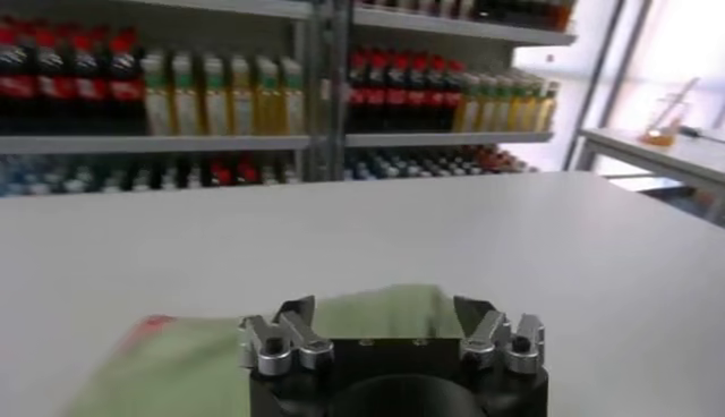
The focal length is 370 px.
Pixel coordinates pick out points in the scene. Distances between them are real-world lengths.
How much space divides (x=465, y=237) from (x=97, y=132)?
954 mm

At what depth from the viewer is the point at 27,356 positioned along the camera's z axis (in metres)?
0.292

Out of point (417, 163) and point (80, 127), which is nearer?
point (80, 127)

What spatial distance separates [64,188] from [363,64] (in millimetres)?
900

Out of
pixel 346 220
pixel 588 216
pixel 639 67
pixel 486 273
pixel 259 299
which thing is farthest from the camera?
pixel 639 67

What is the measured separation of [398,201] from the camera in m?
0.613

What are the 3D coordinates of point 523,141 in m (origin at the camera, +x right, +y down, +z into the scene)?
(0.620, -0.281, 1.433)

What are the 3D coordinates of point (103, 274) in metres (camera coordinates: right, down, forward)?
(-0.268, 0.062, 0.384)

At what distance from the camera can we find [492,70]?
1.470 meters

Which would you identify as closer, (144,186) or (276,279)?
(276,279)

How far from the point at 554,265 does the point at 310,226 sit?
32.7 centimetres

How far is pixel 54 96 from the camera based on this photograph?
0.885m

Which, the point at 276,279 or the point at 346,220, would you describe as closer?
the point at 276,279

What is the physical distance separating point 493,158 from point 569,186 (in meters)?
0.775

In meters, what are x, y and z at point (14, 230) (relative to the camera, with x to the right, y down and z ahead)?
(-0.409, 0.019, 0.435)

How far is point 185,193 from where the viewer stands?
22.08 inches

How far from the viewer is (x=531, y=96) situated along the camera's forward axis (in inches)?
54.11

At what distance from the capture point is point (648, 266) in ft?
1.671

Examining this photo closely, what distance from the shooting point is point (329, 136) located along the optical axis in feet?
3.463

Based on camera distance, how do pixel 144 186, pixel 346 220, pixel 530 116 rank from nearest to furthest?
pixel 346 220 → pixel 144 186 → pixel 530 116

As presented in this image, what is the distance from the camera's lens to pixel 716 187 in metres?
0.999

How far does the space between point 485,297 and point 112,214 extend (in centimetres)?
47.8

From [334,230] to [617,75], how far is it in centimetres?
247.7
